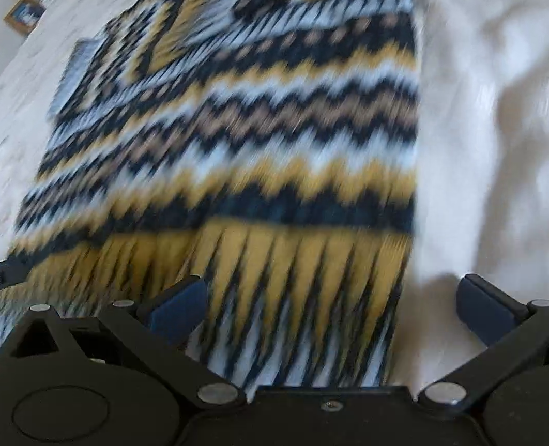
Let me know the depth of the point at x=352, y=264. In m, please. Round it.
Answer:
about 0.14 meters
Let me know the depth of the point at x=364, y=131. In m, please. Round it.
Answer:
about 0.17 meters
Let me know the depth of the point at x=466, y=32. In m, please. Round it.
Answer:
about 0.17 meters
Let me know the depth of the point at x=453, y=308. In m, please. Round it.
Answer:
about 0.12 meters
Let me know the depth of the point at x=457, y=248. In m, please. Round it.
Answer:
about 0.13 meters
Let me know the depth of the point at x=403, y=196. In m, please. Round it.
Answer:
about 0.15 meters
